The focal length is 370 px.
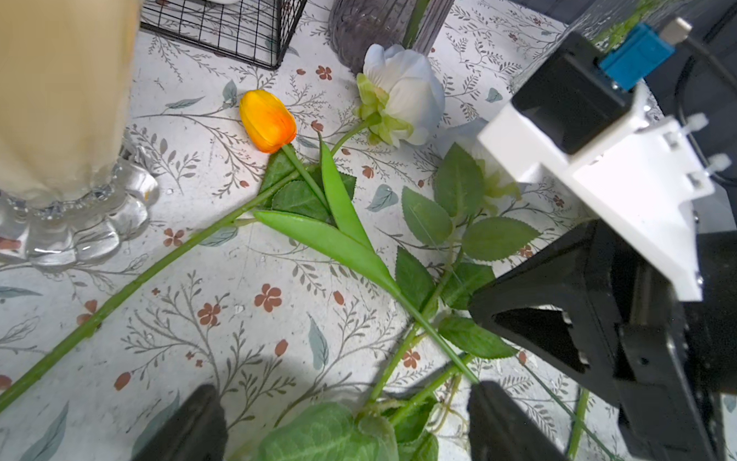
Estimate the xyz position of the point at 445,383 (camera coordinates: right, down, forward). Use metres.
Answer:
(0.052, 0.097, 0.271)

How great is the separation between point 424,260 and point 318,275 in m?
0.091

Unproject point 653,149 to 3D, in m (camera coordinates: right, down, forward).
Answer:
(0.104, -0.028, 0.141)

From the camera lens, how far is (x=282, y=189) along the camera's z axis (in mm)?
252

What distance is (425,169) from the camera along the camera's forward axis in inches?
13.36

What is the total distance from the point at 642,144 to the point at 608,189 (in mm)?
21

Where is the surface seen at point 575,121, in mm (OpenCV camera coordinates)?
(75, -38, 137)

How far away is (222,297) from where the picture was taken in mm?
221

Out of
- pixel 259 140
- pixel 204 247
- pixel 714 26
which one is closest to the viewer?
pixel 204 247

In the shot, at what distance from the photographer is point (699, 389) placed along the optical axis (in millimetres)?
144

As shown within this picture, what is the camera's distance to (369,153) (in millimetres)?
316

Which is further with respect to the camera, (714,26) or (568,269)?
(714,26)

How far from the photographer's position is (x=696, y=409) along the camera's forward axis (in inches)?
5.36

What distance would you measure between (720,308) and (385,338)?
170 millimetres

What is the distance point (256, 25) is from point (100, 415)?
28.5cm

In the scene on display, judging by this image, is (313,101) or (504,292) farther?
(313,101)

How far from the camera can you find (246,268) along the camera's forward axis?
0.767ft

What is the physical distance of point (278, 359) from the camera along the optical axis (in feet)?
0.737

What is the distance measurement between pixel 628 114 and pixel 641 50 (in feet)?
0.067

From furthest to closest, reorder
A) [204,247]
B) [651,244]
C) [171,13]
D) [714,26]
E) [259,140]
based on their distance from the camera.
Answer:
[714,26], [171,13], [259,140], [204,247], [651,244]

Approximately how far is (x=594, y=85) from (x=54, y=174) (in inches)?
8.15

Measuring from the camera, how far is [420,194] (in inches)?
12.81

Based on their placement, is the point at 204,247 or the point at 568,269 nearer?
the point at 568,269
